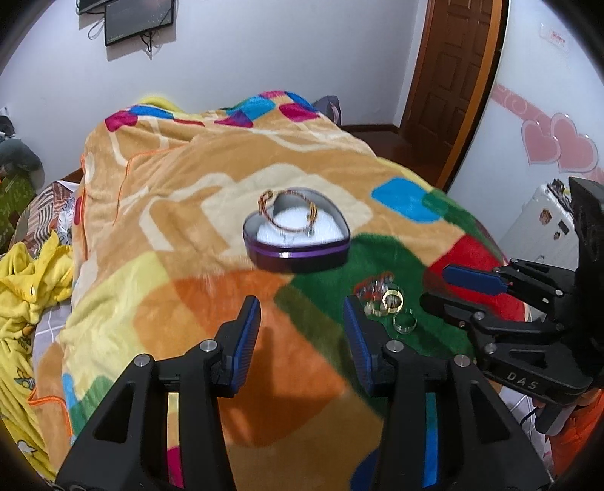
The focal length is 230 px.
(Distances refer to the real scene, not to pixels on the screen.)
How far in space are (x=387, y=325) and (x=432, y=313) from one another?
0.05 meters

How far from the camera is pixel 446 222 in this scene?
0.27 meters

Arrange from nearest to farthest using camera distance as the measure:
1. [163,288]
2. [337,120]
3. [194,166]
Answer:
[163,288], [194,166], [337,120]

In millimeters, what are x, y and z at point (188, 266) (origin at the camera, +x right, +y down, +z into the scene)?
(-99, 20, 185)

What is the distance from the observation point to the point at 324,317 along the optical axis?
0.606 feet

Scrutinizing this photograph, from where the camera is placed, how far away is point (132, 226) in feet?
0.79

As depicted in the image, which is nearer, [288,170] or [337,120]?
[288,170]

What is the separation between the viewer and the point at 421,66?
4.471 ft

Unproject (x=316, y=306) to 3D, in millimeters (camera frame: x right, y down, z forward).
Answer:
(12, 53, 192)

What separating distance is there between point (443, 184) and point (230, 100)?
1372mm

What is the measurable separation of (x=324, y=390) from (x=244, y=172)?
28.6 cm

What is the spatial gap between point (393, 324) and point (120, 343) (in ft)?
0.70

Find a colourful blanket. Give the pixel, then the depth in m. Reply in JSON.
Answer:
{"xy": [181, 234], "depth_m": 0.235}

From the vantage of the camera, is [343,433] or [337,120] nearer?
[343,433]

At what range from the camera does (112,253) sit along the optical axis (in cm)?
21.7

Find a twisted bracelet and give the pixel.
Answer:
(289, 213)

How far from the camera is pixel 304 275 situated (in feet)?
0.70

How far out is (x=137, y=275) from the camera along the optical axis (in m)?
0.16

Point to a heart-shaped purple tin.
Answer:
[296, 242]

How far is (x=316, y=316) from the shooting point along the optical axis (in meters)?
0.18
